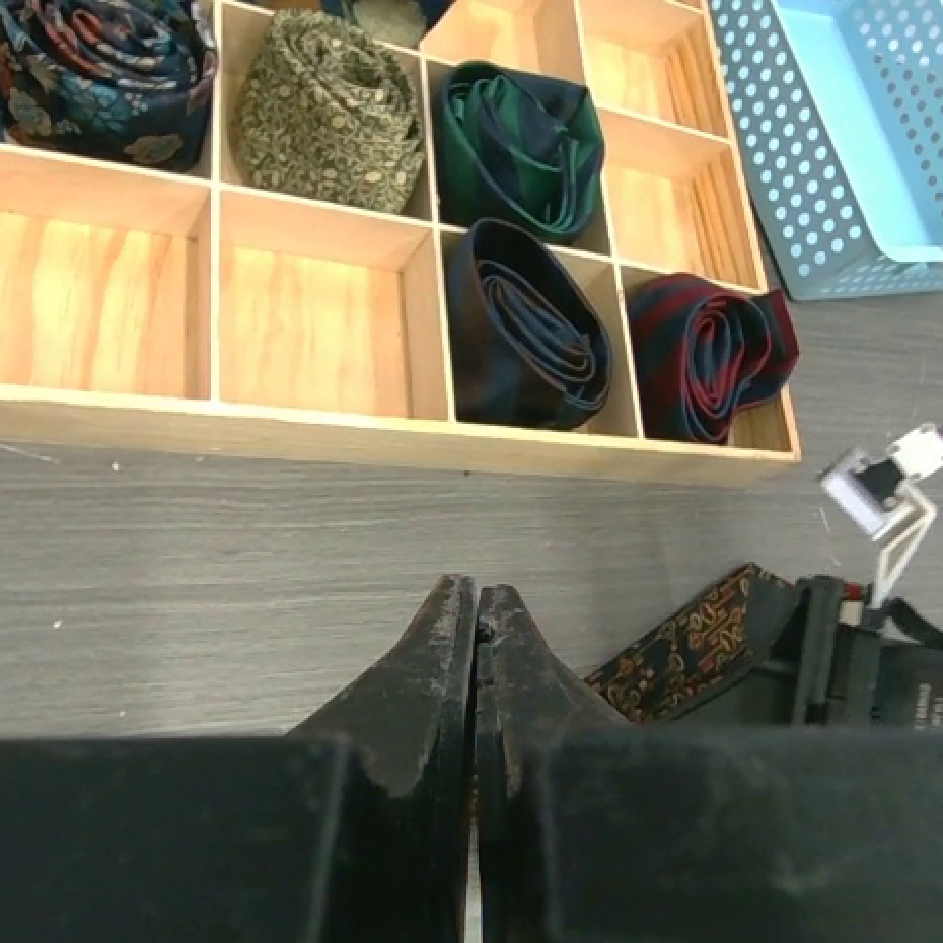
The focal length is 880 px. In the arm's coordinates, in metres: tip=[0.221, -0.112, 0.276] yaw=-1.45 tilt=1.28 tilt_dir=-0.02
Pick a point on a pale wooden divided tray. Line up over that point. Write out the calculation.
Pale wooden divided tray: pixel (167, 315)
Where the gripper would land: (213, 741)
Error right in the image ≈ -0.045 m
Error up in the image ≈ 0.192 m
Image right, in the arm's axes = (cos(yaw), sin(yaw)) = (cos(-1.45), sin(-1.45)) = (0.121, -0.993)
Image up, in the arm's axes = (-sin(yaw), cos(yaw)) = (0.993, 0.121)
Move = error right · image right + error up · image up = -0.045 · (0.121, -0.993) + 0.192 · (0.993, 0.121) = (0.185, 0.068) m
New position = tip + move = (0.221, -0.112) + (0.185, 0.068) = (0.406, -0.044) m
Length of the move = √(0.185² + 0.068²) = 0.197 m
Already lined up (within 0.02 m)? 0.197 ≥ 0.02, so no
